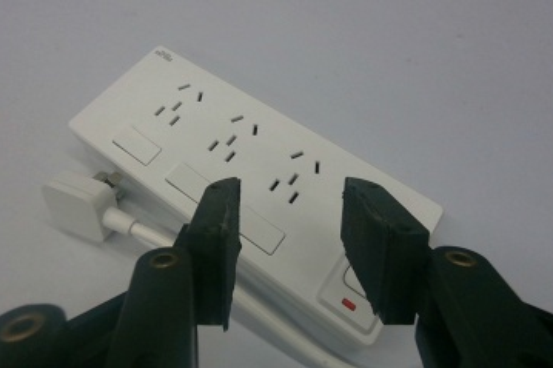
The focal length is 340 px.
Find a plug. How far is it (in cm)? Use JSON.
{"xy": [79, 196], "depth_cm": 17.1}
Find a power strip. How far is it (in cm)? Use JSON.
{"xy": [185, 134], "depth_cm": 20.0}
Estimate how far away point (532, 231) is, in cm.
19.8
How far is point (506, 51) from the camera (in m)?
0.26
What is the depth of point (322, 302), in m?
0.16
